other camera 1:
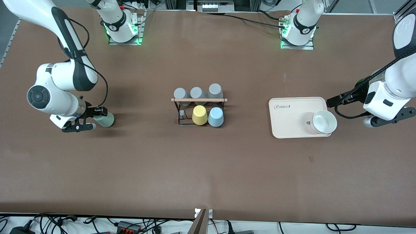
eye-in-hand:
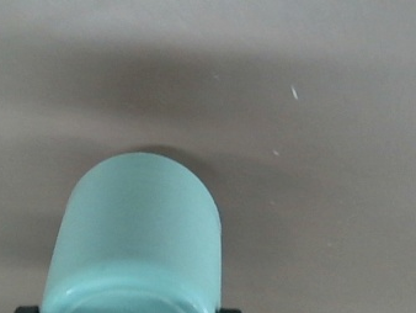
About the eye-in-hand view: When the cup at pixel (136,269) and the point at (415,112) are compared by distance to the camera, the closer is the cup at pixel (136,269).
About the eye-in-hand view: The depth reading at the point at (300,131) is 25.0 cm.
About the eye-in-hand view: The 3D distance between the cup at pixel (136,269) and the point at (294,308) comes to 17.3 cm.
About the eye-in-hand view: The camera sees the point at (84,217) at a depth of 16.8 cm.
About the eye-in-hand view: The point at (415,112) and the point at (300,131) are 5.8 cm apart.
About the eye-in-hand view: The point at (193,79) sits 23.7 cm from the camera.
